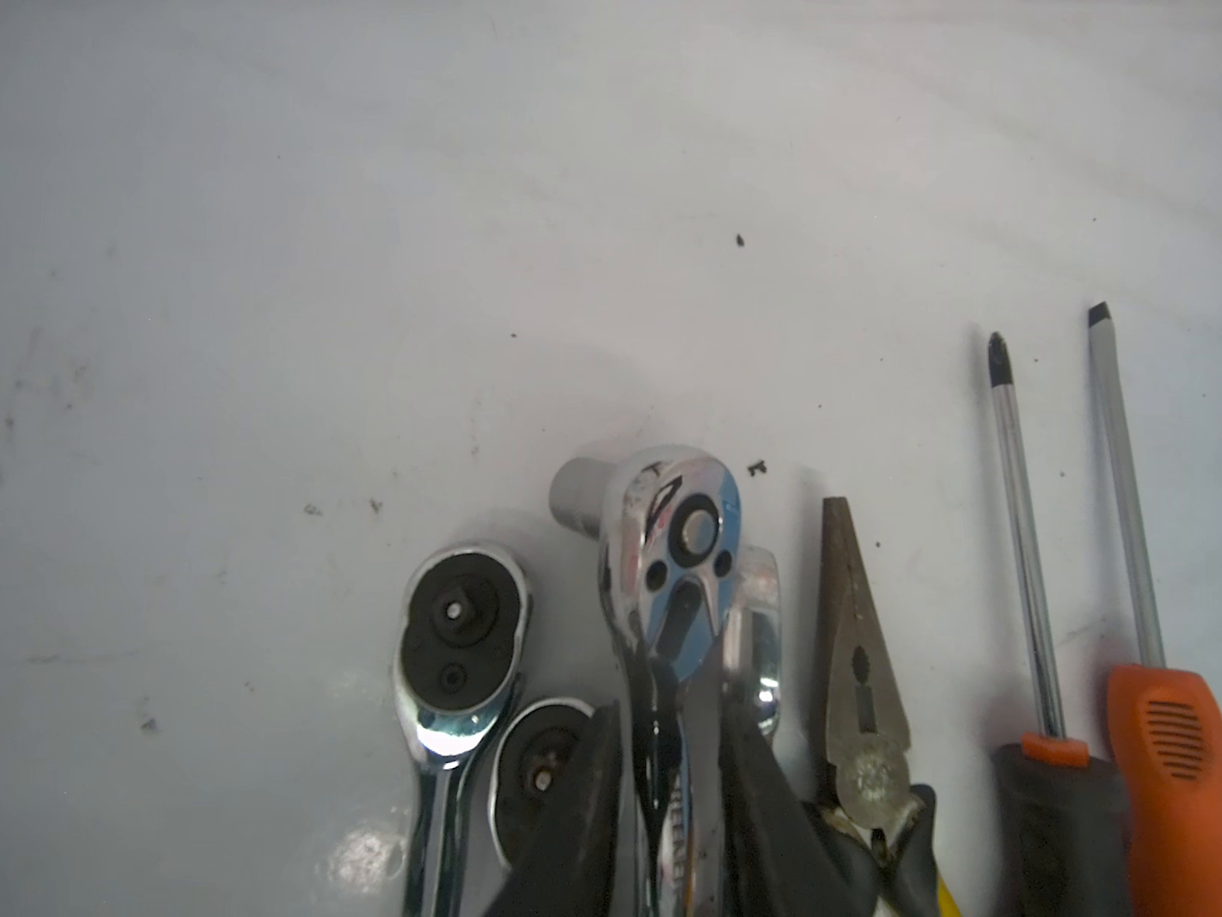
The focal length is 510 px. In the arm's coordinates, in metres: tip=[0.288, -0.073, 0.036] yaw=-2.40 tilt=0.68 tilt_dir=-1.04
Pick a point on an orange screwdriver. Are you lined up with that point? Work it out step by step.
Orange screwdriver: pixel (1166, 727)
Spot straight below the gripper: (669, 743)
Offset right in the image ≈ 0.127 m
Offset up in the image ≈ -0.008 m, after correcting for the viewing angle (in raw pixels, the point is above the landing spot)
Image right, in the arm's axes = (cos(yaw), sin(yaw)) = (cos(-2.40), sin(-2.40)) = (-0.737, -0.675)
Image up, in the arm's axes = (-sin(yaw), cos(yaw)) = (0.675, -0.737)
Move = offset right × image right + offset up × image up = 0.127 × (-0.737, -0.675) + (-0.008) × (0.675, -0.737) = (-0.099, -0.080) m
New position = tip + move = (0.288, -0.073) + (-0.099, -0.080) = (0.189, -0.153) m
Distance to move = √((-0.099)² + (-0.080)²) = 0.127 m
Lined up (within 0.02 m)? 0.127 ≥ 0.02, so no
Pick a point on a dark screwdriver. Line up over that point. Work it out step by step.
Dark screwdriver: pixel (1065, 800)
Spot straight below the gripper: (669, 743)
Offset right in the image ≈ 0.092 m
Offset up in the image ≈ -0.019 m
Image right, in the arm's axes = (cos(yaw), sin(yaw)) = (cos(-2.40), sin(-2.40)) = (-0.737, -0.675)
Image up, in the arm's axes = (-sin(yaw), cos(yaw)) = (0.675, -0.737)
Move = offset right × image right + offset up × image up = 0.092 × (-0.737, -0.675) + (-0.019) × (0.675, -0.737) = (-0.081, -0.048) m
New position = tip + move = (0.288, -0.073) + (-0.081, -0.048) = (0.207, -0.121) m
Distance to move = √((-0.081)² + (-0.048)²) = 0.094 m
Already lined up (within 0.02 m)? 0.094 ≥ 0.02, so no
